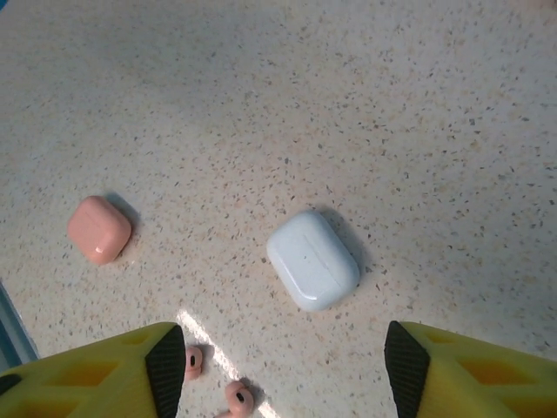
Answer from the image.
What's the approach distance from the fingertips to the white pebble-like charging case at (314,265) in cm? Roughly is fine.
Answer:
10
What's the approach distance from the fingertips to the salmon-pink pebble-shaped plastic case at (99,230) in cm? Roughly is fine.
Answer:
17
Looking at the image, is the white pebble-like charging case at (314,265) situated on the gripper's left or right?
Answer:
right
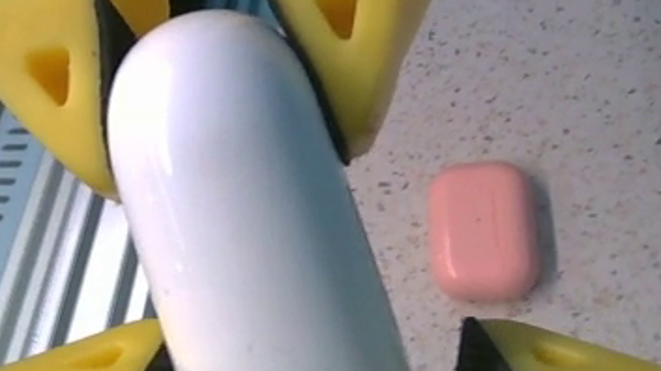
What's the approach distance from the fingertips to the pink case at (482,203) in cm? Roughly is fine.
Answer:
19
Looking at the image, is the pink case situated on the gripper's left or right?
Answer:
right
